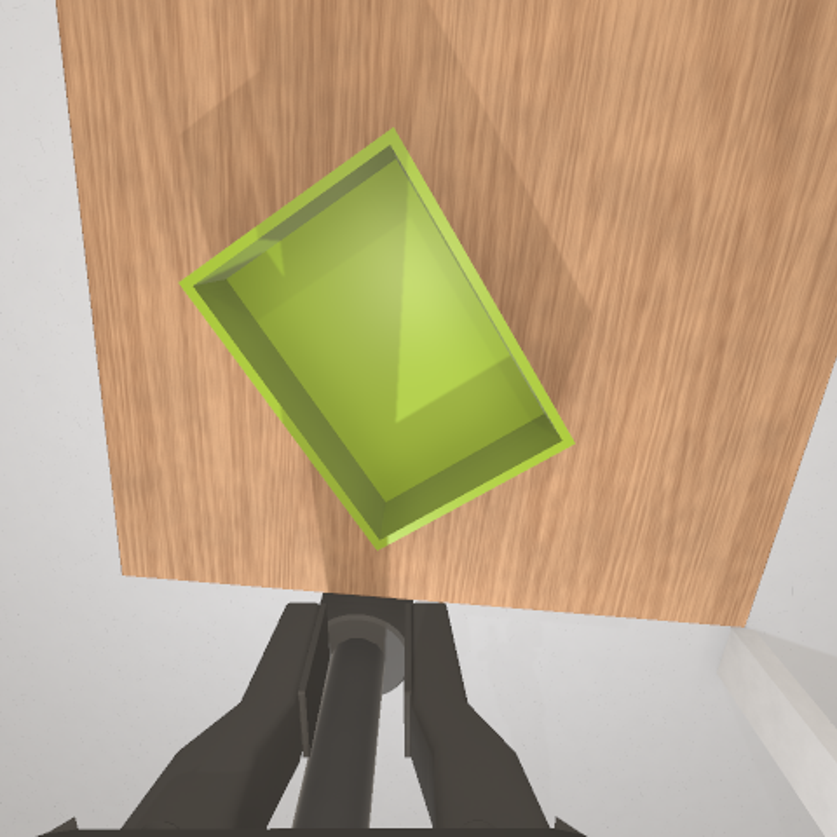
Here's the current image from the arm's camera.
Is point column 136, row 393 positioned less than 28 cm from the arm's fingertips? No
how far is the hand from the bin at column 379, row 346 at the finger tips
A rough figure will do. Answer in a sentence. From the end effector fingertips to the bin at column 379, row 346 it is 28 cm.
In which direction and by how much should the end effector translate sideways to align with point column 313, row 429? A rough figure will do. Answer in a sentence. With respect to the gripper tips, the lateral displacement of point column 313, row 429 is 6 cm to the left.
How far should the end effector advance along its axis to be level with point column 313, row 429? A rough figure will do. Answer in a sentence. In the pointing direction, the distance still to close between the jaws and point column 313, row 429 is 25 cm.
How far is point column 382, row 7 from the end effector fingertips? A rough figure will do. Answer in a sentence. Right now, point column 382, row 7 is 36 cm from the gripper tips.
